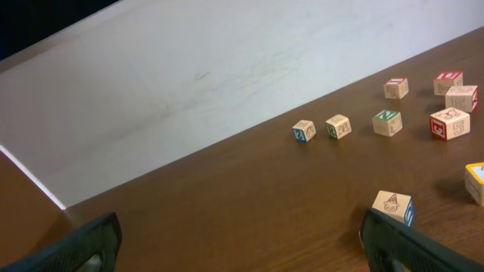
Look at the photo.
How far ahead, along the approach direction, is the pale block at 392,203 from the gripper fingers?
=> 5.0 inches
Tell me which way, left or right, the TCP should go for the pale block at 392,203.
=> Right
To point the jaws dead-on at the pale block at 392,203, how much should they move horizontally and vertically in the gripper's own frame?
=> Right by 6.2 inches / down by 4.0 inches
